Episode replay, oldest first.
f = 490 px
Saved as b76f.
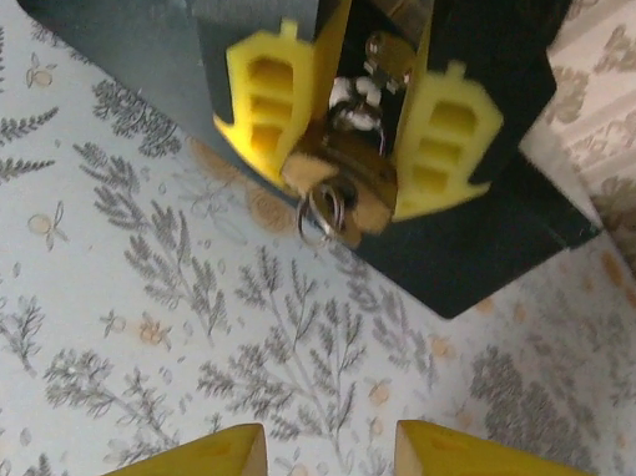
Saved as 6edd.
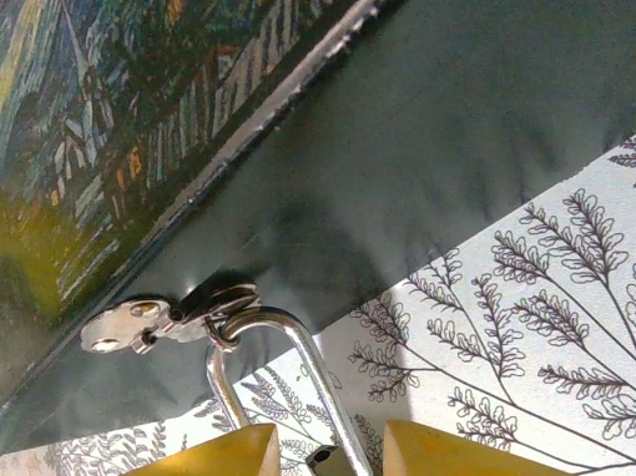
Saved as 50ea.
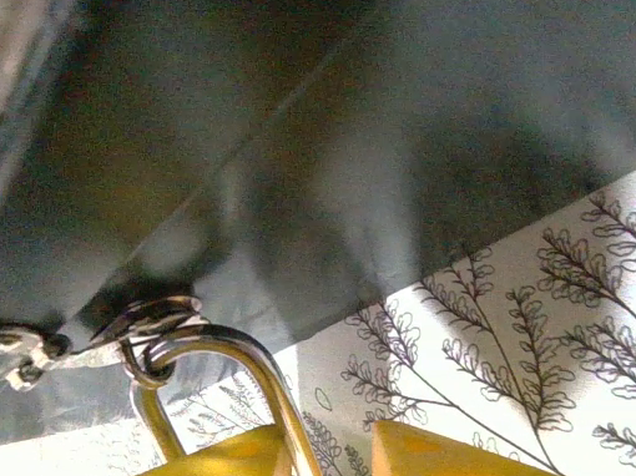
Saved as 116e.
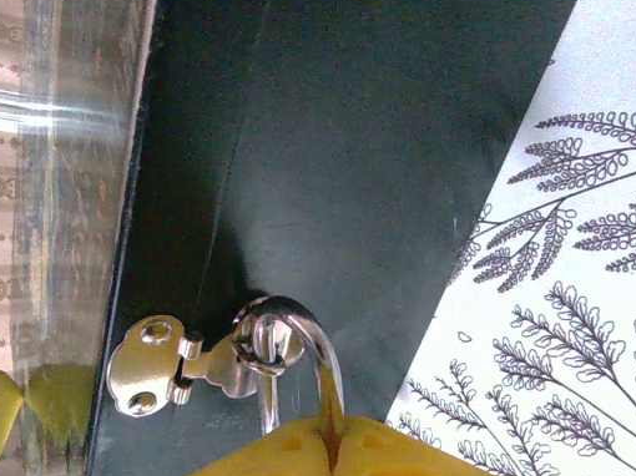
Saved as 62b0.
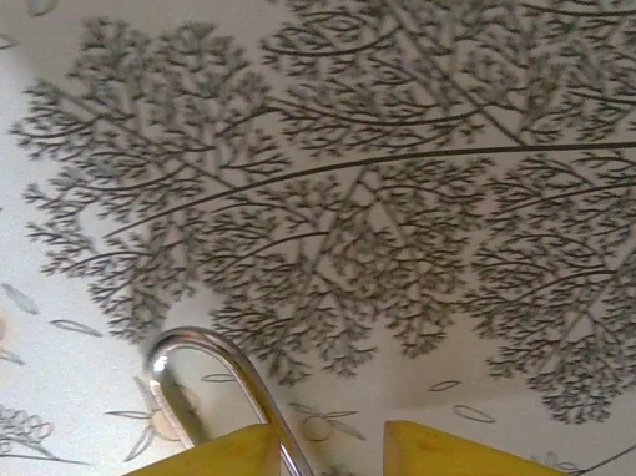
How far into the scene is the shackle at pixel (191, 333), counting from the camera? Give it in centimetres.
about 10cm
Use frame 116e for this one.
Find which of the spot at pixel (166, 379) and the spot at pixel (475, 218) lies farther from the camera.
the spot at pixel (475, 218)
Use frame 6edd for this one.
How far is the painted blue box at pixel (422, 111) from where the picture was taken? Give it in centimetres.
about 7cm
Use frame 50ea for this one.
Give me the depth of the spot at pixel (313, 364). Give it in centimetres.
about 13cm
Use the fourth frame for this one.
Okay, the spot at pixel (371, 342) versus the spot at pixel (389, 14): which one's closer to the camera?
the spot at pixel (389, 14)
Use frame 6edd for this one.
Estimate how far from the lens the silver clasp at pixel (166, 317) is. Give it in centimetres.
about 9cm
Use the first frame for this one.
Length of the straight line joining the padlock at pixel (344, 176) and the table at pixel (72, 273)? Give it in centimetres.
about 14cm
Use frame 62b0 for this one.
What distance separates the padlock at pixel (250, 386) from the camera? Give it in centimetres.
about 10cm
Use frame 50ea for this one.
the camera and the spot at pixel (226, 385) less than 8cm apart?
nope
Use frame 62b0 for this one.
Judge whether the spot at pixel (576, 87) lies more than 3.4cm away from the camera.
yep
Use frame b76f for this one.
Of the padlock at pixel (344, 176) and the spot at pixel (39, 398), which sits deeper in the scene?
the spot at pixel (39, 398)
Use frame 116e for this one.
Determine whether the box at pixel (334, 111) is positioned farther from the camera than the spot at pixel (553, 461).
nope
